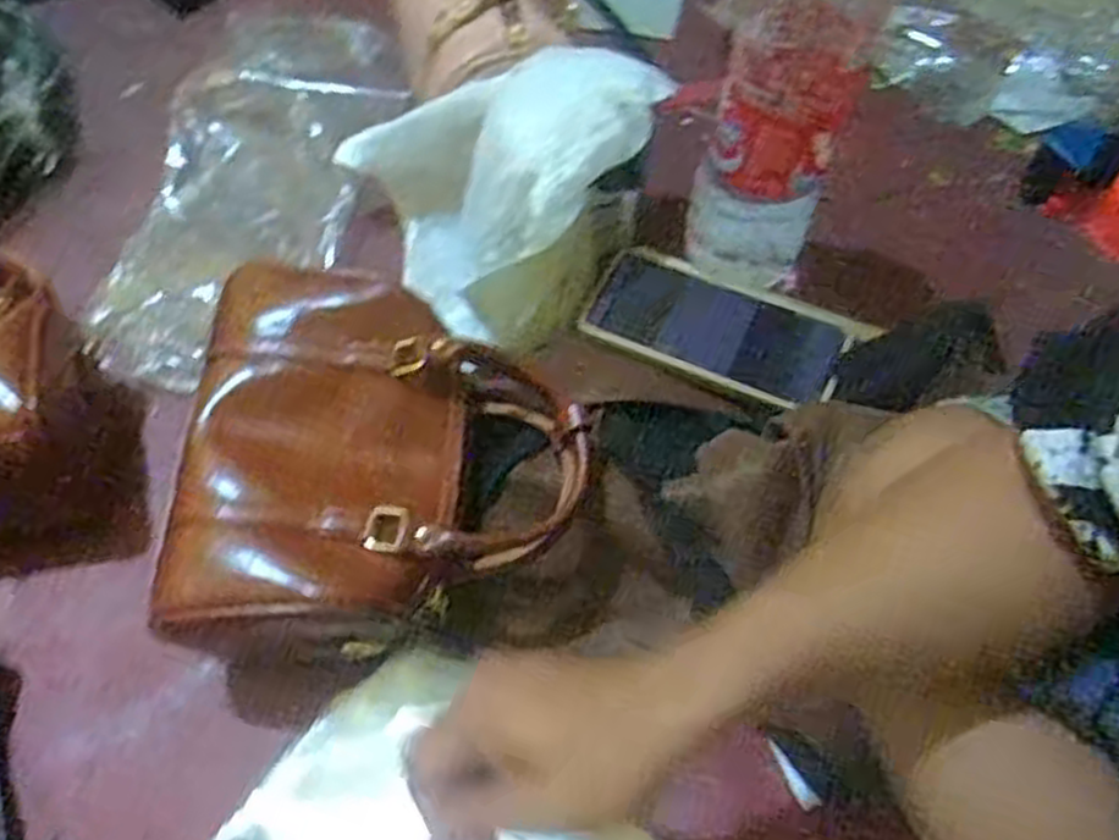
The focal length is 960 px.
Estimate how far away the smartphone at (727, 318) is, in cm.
62.2
